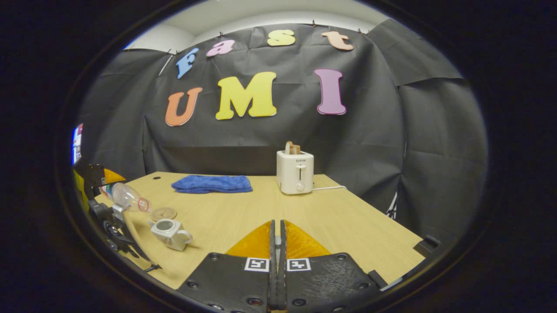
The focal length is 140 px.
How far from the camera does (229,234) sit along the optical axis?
27.6 centimetres

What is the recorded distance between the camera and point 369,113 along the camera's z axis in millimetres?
576

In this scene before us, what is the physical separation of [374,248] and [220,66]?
1.164m

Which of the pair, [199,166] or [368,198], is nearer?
[368,198]

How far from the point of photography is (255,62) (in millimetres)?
618

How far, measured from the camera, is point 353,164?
687 millimetres

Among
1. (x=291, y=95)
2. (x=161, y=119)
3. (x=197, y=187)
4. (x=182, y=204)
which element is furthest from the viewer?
(x=161, y=119)

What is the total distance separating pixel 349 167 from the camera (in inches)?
27.50

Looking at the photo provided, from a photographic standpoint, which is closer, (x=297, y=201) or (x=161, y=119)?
(x=297, y=201)

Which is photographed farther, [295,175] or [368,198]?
[368,198]

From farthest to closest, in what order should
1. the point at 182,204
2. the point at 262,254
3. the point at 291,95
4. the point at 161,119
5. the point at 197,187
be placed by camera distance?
the point at 161,119 → the point at 291,95 → the point at 197,187 → the point at 182,204 → the point at 262,254

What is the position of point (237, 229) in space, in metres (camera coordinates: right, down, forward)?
(-0.087, 0.158, 0.298)

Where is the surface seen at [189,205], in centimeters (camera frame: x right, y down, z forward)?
(-28.3, 13.2, 39.5)

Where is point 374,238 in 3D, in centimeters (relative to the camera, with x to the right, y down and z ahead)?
(21.8, 17.1, 22.5)

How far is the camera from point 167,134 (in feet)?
2.396

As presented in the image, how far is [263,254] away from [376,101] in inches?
33.59

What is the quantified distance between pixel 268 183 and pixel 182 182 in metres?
0.396

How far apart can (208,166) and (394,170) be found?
1.089 meters

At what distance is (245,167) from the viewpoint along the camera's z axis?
2.523ft

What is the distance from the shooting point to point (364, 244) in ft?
0.698

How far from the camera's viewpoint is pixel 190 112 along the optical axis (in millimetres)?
717

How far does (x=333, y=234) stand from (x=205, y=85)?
103.9 centimetres

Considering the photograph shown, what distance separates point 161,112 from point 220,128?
54.1 centimetres
